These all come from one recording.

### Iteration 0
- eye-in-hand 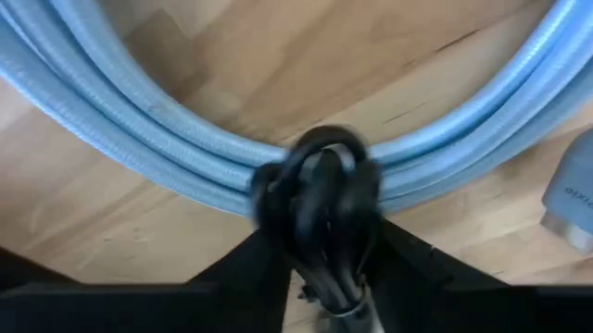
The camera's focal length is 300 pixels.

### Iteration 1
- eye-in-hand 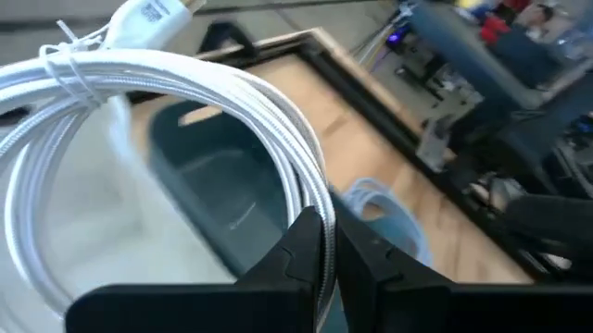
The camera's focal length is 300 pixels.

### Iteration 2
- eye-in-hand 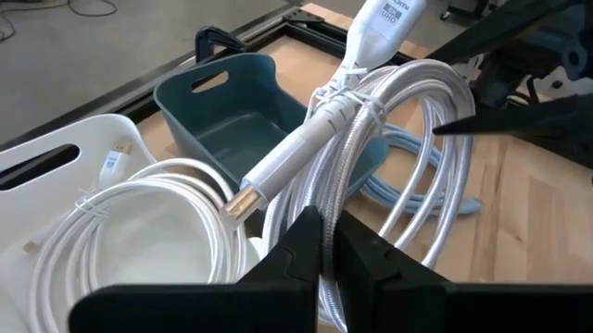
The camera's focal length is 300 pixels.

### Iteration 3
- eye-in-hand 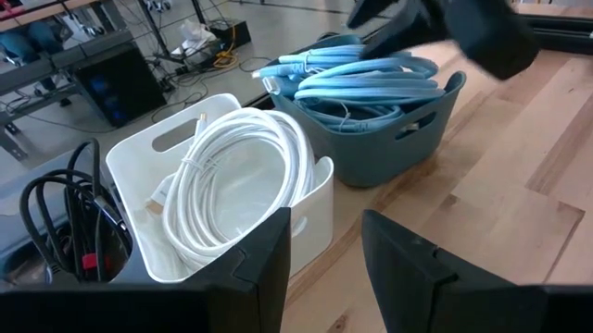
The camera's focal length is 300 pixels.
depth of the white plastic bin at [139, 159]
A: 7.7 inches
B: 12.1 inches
B
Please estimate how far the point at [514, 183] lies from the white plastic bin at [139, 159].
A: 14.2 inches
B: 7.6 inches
A
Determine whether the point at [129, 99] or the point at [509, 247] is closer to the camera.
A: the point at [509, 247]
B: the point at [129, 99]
A
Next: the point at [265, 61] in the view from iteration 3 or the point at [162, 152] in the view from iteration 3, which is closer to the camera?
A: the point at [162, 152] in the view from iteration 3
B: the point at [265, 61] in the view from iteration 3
A
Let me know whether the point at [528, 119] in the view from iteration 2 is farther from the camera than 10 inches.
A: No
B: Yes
A
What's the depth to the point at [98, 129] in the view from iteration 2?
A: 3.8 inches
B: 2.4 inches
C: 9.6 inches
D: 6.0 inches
C
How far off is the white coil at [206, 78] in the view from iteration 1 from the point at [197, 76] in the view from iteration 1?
0.1 inches
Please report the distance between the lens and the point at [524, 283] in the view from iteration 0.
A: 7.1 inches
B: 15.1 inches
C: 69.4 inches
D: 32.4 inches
A
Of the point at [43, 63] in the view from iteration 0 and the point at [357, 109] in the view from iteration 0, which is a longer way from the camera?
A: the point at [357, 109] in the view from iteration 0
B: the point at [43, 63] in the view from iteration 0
A
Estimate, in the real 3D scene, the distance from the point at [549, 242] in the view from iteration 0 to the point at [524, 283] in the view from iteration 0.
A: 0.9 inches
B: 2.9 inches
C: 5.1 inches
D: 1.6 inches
D
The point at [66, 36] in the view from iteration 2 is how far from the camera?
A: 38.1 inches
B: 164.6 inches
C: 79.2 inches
C
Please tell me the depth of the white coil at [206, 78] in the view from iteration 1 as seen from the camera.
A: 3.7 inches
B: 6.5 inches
A
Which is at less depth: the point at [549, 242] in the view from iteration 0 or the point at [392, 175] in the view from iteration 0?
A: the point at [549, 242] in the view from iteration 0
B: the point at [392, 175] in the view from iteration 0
B
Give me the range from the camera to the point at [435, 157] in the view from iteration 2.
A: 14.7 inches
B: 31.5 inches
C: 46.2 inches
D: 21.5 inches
A
